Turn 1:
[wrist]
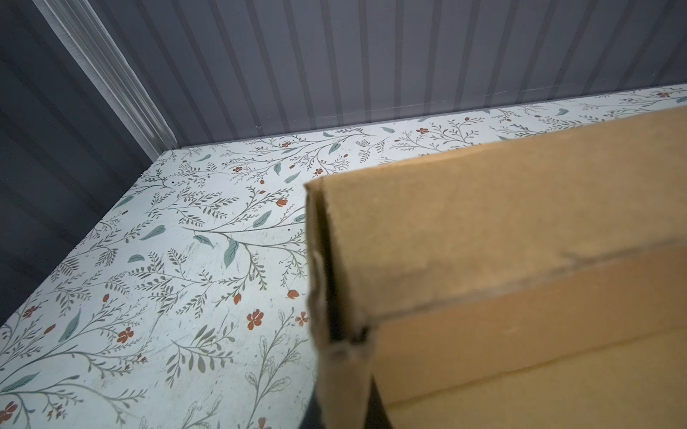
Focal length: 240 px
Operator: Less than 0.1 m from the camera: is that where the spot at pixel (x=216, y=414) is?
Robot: no
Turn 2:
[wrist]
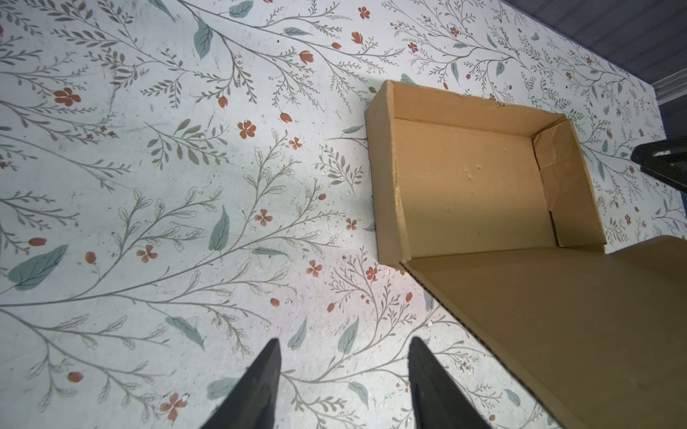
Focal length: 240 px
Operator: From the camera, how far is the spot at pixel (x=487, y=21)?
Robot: 0.385 m
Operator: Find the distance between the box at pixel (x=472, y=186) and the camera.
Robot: 0.301 m
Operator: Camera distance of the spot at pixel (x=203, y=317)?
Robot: 0.185 m
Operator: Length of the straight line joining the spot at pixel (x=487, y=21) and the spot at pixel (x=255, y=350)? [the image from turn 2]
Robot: 0.530 m
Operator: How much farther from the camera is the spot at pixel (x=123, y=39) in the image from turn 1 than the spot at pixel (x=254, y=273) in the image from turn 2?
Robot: 0.197 m
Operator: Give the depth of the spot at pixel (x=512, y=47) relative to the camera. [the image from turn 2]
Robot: 0.394 m
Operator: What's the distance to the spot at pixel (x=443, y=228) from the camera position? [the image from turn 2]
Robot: 0.274 m
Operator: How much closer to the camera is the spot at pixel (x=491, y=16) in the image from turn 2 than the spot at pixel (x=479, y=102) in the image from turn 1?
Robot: 0.066 m
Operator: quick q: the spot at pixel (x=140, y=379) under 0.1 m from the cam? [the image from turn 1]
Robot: no
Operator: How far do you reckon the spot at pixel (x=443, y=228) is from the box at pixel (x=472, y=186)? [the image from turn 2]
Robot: 0.072 m
